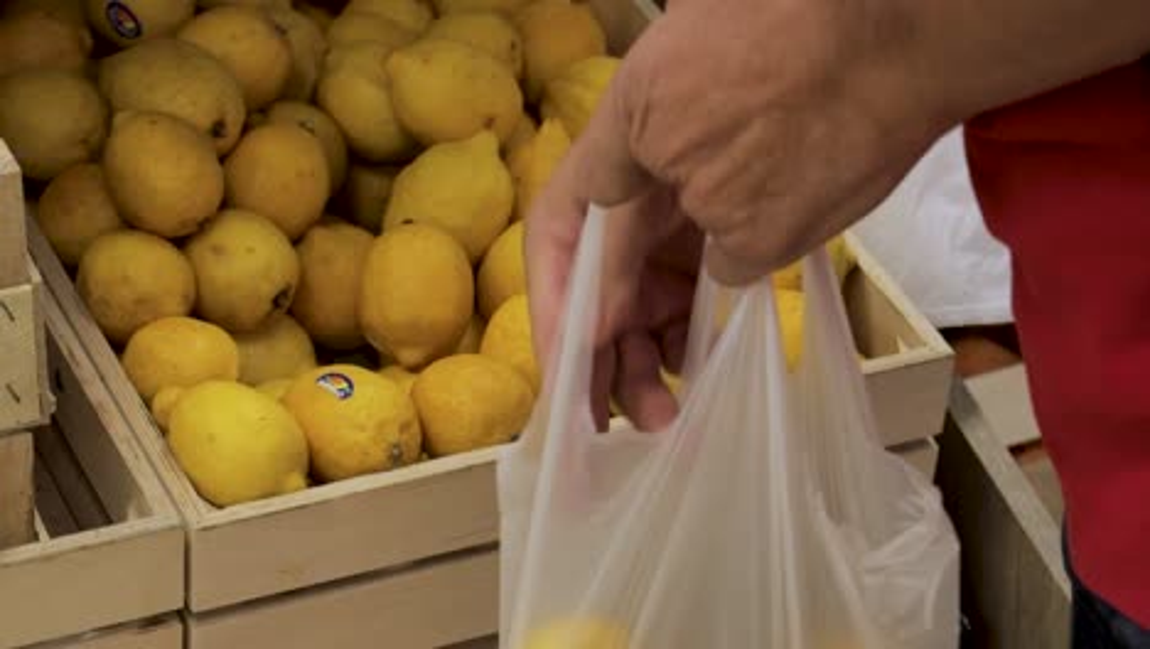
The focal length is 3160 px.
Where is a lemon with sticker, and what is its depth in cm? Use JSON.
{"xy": [355, 421], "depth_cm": 160.0}
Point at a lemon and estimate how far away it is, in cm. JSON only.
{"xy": [178, 87], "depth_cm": 171.3}
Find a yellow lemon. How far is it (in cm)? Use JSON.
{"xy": [416, 293], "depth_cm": 167.2}
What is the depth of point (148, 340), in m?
1.63
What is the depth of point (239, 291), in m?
1.67
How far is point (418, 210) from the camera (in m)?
1.74
